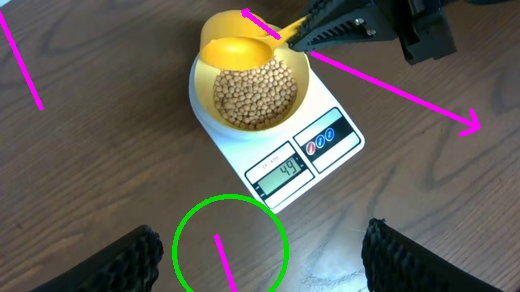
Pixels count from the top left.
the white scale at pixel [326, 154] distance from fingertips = 23.9 centimetres
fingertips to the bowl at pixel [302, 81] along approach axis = 21.4 centimetres
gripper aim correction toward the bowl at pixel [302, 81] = 4.4 centimetres to the right, 1.0 centimetres up
